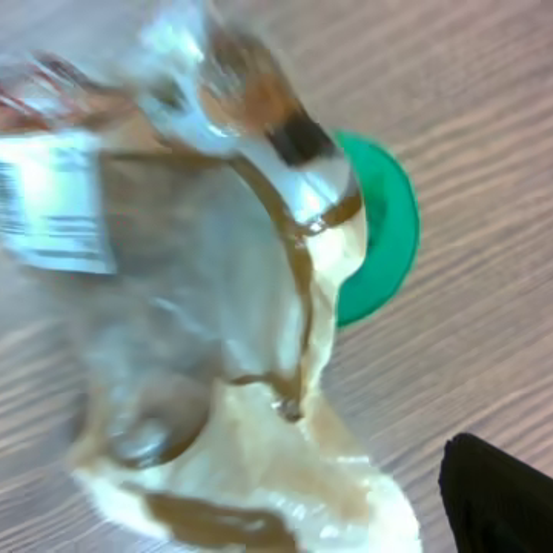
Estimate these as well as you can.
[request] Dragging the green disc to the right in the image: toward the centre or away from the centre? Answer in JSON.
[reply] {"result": "away from the centre"}
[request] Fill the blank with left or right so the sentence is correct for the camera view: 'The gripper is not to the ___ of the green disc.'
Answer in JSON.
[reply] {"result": "right"}
